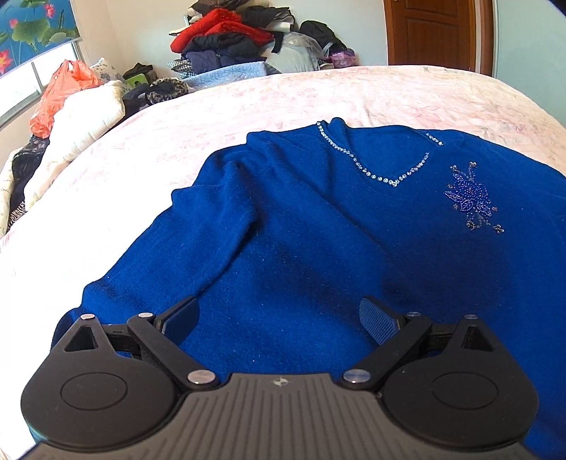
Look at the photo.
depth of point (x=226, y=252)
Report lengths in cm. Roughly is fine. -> 23 cm
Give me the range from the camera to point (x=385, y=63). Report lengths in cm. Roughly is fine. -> 186 cm
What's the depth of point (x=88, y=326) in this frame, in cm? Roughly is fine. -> 8 cm
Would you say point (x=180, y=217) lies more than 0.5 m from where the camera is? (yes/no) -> no
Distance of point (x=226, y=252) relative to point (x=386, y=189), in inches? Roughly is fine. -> 7 in
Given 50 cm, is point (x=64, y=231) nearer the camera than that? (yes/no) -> yes
